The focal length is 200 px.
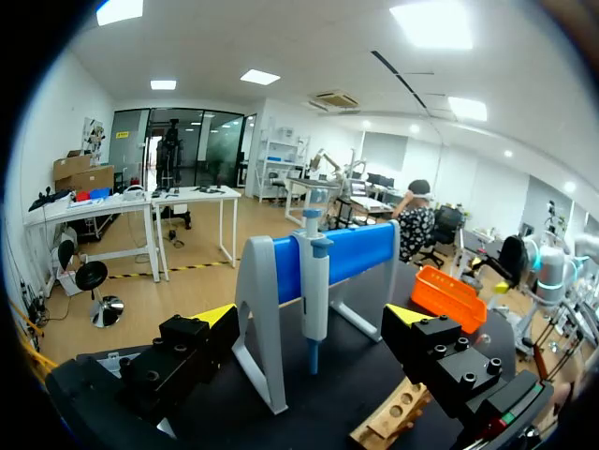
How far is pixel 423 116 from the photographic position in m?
2.936

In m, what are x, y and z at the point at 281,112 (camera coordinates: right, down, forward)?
(-0.690, -2.997, 4.161)

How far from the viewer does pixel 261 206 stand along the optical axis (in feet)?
13.555

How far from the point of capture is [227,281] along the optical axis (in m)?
1.679

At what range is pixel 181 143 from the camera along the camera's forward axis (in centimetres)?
217.4

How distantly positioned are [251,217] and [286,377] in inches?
130.48

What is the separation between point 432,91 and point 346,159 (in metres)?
4.120

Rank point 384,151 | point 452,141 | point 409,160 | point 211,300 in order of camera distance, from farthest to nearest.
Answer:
point 384,151 → point 409,160 → point 452,141 → point 211,300

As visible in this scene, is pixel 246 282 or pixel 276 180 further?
pixel 276 180

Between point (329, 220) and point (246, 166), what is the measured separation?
3476mm

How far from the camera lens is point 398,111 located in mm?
3255

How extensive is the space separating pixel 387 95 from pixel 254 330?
3763 mm

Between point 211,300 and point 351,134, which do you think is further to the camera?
point 351,134

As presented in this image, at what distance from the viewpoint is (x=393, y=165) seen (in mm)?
5174

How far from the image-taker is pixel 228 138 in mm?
4857

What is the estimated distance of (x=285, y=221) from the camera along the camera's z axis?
11.414ft

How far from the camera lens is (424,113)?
287.6 centimetres

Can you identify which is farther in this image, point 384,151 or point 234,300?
point 384,151

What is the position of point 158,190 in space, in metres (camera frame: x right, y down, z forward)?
(-1.338, -0.391, 1.360)

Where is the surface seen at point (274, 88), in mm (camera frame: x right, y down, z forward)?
(-721, -3026, 3260)

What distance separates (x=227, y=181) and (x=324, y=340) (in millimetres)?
5770

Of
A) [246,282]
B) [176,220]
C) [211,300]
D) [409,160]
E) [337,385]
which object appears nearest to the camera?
[246,282]

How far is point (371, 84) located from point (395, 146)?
9.849 ft
